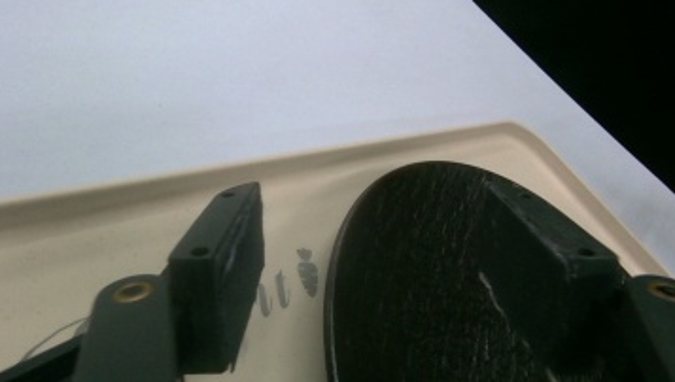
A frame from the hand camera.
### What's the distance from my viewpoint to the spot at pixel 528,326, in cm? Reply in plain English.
The spot at pixel 528,326 has a depth from the camera of 8.3 centimeters.

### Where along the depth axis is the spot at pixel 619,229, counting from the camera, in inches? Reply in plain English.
Relative to the camera, the spot at pixel 619,229 sits at a depth of 11.8 inches.

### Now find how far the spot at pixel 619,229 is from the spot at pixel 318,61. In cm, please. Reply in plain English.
The Euclidean distance from the spot at pixel 318,61 to the spot at pixel 619,229 measures 24.7 centimeters.

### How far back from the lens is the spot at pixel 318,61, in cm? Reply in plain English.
Measured from the camera, the spot at pixel 318,61 is 26.4 centimeters away.

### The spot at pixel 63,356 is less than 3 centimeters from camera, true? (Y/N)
N

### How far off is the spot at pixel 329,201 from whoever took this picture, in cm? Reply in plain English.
The spot at pixel 329,201 sits 18.5 centimeters from the camera.

